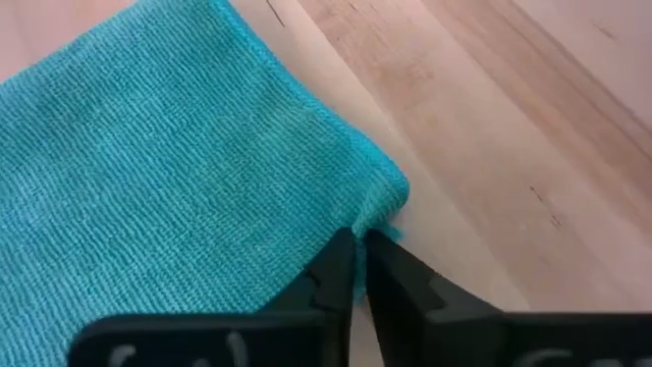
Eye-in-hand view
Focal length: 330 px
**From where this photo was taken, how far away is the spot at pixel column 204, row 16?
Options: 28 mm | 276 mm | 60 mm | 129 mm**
129 mm

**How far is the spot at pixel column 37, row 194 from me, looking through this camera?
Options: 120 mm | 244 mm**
120 mm

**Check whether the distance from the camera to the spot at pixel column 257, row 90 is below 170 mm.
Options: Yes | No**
Yes

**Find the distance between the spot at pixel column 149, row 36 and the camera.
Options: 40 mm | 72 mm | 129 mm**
129 mm

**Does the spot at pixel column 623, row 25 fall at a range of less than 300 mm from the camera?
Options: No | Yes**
Yes

